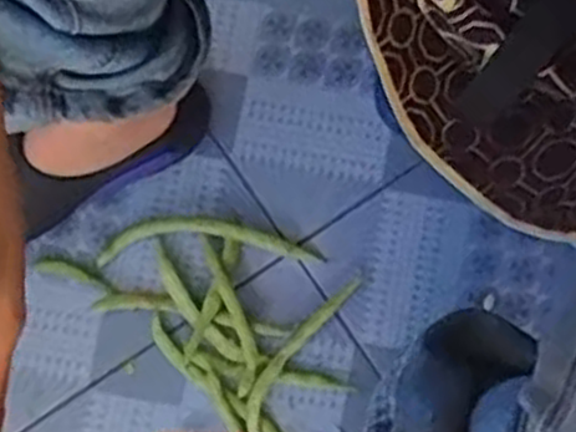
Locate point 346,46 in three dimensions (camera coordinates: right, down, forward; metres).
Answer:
(0.052, -0.151, 0.818)

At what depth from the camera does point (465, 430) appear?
0.484 metres

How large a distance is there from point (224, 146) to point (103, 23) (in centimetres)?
32.7

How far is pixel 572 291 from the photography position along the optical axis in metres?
0.770

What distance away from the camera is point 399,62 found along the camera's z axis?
1.695ft

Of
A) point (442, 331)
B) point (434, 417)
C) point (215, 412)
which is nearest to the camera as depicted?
point (434, 417)

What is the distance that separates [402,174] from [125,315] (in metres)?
0.265

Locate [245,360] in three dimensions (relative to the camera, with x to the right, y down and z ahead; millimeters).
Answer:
(-35, 119, 754)

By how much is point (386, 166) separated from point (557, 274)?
17.4cm

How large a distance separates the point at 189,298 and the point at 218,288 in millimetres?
26

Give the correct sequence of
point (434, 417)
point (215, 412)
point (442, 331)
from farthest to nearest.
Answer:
point (215, 412)
point (442, 331)
point (434, 417)

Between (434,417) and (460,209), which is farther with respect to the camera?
(460,209)

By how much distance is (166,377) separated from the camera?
30.08 inches

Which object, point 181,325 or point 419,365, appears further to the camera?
point 181,325

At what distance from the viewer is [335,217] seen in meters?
0.791

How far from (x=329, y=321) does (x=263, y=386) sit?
7.7cm

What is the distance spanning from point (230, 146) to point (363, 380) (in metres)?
0.232

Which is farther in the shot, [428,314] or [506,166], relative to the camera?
[428,314]

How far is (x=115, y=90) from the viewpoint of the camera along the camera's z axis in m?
0.520

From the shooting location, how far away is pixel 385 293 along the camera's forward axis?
781mm

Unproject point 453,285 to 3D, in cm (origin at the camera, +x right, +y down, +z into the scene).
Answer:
(14.1, 6.0, 77.7)

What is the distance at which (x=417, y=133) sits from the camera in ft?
1.744

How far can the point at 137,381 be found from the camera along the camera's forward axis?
763mm
